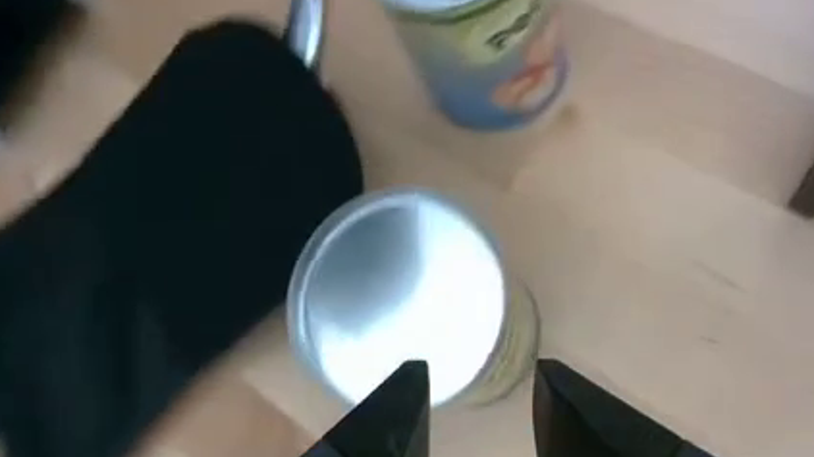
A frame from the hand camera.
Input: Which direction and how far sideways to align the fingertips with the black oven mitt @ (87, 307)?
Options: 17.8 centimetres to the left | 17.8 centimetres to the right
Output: 17.8 centimetres to the left
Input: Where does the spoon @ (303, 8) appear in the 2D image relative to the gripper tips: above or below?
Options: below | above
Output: above
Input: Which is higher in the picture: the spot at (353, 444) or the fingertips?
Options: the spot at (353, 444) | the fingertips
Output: the fingertips
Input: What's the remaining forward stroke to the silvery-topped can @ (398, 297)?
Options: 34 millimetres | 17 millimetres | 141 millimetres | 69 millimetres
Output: 69 millimetres
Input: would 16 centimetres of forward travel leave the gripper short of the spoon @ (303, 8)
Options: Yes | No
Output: Yes
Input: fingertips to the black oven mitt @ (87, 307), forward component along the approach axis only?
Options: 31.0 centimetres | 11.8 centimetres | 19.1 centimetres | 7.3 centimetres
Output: 19.1 centimetres
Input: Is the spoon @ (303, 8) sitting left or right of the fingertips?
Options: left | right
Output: left
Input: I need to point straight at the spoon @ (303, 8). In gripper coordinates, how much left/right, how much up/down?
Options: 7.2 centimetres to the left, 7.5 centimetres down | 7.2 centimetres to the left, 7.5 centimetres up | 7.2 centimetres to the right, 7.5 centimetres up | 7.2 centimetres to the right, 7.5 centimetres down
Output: 7.2 centimetres to the left, 7.5 centimetres up
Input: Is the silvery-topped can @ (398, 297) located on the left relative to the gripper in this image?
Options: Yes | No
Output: Yes
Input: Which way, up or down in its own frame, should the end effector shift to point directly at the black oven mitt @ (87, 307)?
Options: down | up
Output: down
